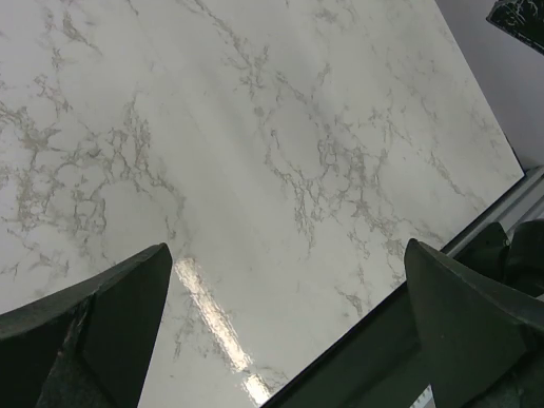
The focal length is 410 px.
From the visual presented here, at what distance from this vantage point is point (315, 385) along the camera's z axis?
0.453 m

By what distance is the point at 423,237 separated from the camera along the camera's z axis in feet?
1.882

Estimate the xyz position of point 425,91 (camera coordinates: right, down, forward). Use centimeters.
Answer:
(24.3, -17.9, 64.1)

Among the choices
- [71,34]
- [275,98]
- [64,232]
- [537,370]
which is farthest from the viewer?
[275,98]

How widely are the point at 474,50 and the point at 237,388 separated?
71.3 cm

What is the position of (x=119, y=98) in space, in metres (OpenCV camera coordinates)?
(-0.156, -0.108, 0.428)

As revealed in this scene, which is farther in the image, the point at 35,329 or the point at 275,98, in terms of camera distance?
the point at 275,98

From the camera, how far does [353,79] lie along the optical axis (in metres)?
0.578

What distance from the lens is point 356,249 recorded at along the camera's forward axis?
519 millimetres

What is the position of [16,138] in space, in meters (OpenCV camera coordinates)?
(-0.231, -0.059, 0.380)

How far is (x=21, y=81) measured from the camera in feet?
1.286

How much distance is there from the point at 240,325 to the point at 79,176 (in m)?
0.217

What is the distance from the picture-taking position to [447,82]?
0.670m

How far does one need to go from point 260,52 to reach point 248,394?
15.63 inches

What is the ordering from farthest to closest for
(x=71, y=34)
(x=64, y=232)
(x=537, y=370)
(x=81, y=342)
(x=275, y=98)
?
(x=275, y=98) > (x=71, y=34) > (x=64, y=232) > (x=81, y=342) > (x=537, y=370)

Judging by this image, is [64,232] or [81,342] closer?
[81,342]

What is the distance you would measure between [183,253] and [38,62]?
23.1cm

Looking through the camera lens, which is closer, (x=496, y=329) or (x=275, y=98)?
(x=496, y=329)

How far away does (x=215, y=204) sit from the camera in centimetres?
45.0

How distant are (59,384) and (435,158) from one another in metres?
0.620

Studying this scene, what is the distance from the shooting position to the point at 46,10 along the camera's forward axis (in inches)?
16.34

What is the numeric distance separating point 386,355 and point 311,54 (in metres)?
0.401

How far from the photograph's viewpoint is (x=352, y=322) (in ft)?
1.623
